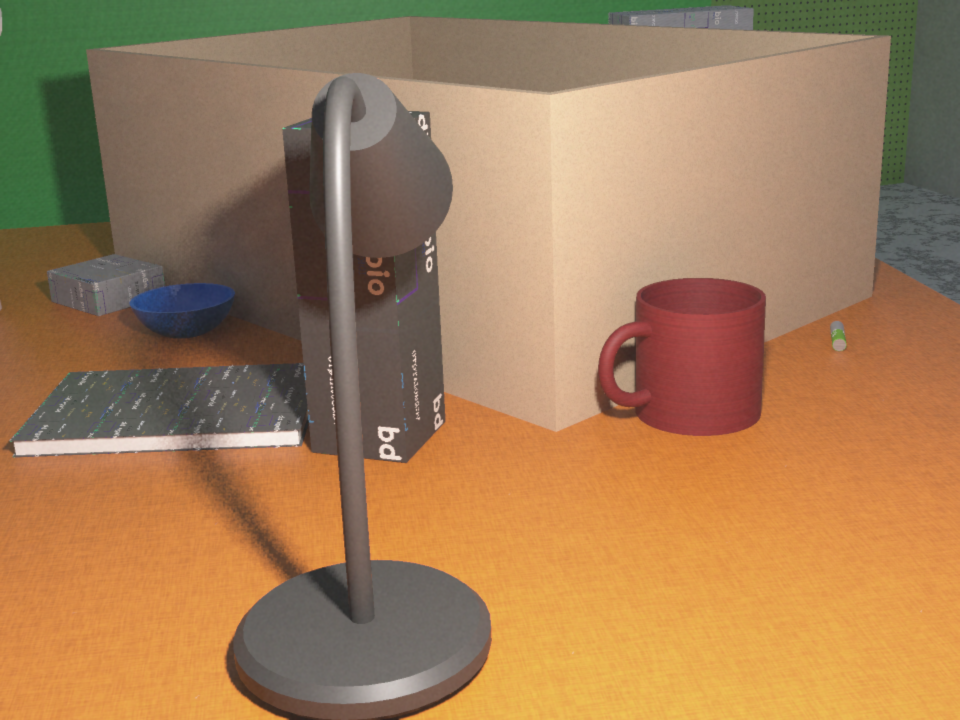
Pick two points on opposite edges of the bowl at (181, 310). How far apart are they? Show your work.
True span ~ 7.7 cm
Opposite edges: (135, 315), (231, 306)
Span in pixels = sqrt((231 - 135)**2 + (315 - 306)**2) = 96 px
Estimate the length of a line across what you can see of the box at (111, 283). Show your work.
True span ~ 10.7 cm
Opposite edges: (51, 299), (162, 271)
Span in pixels = sqrt((162 - 51)**2 + (299 - 271)**2) = 114 px
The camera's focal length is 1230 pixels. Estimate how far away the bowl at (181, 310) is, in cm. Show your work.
Distance from the camera = focal length * true span / span in pixels = 1230 * 7.7 / 96 = 98.7 cm
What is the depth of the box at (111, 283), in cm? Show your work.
Distance from the camera = focal length * true span / span in pixels = 1230 * 10.7 / 114 = 115.4 cm
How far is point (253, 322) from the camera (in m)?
1.063
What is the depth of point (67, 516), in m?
0.724
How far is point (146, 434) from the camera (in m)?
0.806
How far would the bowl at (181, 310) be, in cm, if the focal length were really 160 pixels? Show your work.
Distance from the camera = focal length * true span / span in pixels = 160 * 7.7 / 96 = 12.8 cm
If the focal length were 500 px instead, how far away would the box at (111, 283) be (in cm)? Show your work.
Distance from the camera = focal length * true span / span in pixels = 500 * 10.7 / 114 = 46.9 cm
